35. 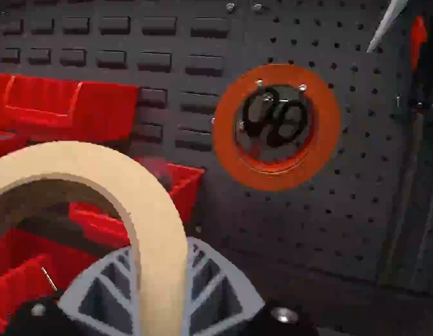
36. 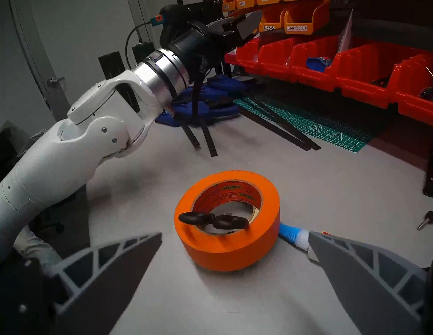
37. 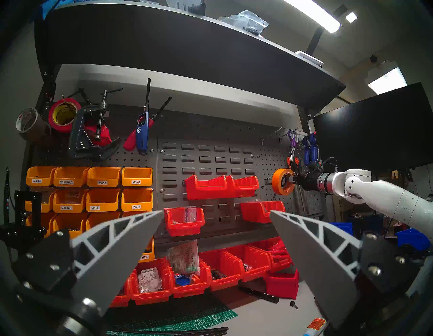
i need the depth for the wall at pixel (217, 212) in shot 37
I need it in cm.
About 66.2 centimetres from the camera.
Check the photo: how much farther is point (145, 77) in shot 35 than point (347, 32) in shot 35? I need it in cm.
Roughly 6.1 centimetres farther from the camera.
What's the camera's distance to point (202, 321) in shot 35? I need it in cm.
8.4 centimetres.
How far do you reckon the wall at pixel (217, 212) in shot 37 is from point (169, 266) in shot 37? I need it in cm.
About 27.6 centimetres, straight-line.
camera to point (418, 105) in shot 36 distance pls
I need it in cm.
Somewhere near 23.6 centimetres.
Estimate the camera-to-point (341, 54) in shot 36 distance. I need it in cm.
Roughly 32.8 centimetres from the viewpoint.
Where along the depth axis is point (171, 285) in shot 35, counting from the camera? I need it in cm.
The camera is 10.0 centimetres from point (171, 285) in shot 35.
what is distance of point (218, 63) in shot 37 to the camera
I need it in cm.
Maybe 66.5 centimetres.
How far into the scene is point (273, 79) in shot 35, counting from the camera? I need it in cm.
About 27.8 centimetres.
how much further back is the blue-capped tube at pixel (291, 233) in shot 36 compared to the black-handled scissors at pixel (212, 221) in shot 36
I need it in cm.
Depth difference is 4.2 centimetres.
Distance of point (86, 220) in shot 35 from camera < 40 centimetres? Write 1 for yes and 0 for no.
1
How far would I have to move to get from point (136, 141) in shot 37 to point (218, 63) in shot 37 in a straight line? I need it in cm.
I get 47.3 centimetres.
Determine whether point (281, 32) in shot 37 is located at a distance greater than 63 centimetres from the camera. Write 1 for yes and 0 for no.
1
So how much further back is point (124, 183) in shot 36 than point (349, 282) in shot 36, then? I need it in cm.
That's about 34.9 centimetres.
